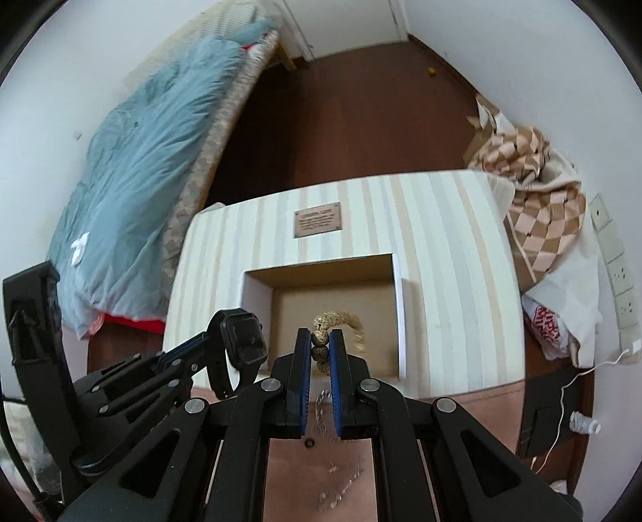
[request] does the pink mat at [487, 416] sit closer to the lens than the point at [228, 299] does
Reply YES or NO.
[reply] YES.
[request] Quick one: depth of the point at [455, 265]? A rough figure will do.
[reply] Roughly 27 cm.
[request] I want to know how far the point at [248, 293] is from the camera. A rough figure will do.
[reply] Maybe 29 cm.
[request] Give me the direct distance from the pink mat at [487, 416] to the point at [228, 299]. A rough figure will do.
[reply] Close to 40 cm.
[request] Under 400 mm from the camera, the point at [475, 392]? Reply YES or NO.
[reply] YES.
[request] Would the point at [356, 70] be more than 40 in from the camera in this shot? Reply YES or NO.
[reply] YES.
